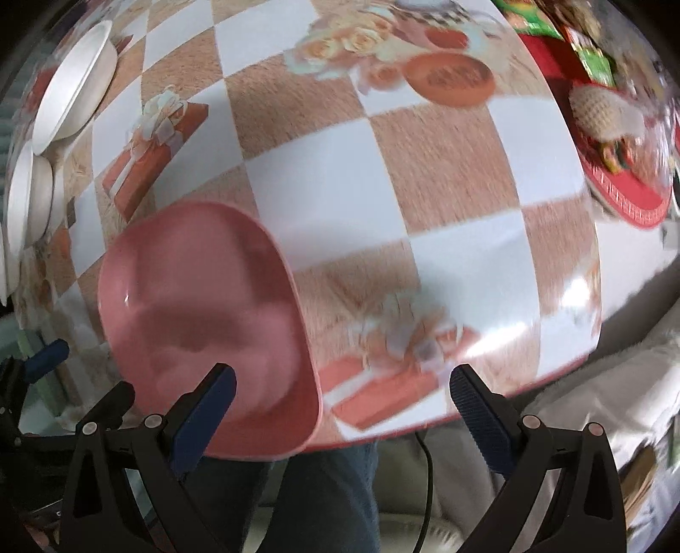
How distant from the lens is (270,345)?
0.410 ft

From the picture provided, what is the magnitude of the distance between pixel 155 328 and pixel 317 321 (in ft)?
0.336

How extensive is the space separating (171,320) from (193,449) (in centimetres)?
8.8

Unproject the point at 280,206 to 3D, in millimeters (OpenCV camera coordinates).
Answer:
(-28, -37, 112)

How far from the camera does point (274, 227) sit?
11.4 centimetres

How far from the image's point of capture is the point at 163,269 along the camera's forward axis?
0.389ft

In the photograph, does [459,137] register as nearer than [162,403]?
Yes

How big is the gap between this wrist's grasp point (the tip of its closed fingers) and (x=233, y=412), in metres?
0.077

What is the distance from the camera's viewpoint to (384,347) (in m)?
0.122

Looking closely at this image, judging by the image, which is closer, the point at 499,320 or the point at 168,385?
the point at 499,320

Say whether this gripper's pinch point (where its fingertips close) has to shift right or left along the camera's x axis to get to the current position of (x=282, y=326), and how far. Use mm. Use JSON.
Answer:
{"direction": "left", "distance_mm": 30}

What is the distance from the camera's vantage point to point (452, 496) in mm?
395

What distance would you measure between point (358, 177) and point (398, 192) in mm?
19

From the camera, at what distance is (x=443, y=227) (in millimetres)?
108

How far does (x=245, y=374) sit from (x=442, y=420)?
0.113 metres

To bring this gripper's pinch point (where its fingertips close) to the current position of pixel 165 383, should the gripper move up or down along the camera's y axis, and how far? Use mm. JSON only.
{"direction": "down", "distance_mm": 25}

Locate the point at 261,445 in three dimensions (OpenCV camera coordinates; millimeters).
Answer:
(-44, 84, 119)

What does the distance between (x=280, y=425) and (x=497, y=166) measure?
0.558 ft

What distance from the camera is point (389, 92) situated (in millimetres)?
95

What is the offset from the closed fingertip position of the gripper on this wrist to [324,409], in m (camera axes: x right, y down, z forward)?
(-0.011, 0.028, 0.002)

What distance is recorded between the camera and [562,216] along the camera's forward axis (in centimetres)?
9.8

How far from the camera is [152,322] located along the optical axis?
12.7 cm

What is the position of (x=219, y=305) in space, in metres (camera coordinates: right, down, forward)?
(-0.063, 0.008, 0.123)

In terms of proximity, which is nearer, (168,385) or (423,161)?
(423,161)

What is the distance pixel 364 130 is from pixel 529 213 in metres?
0.089
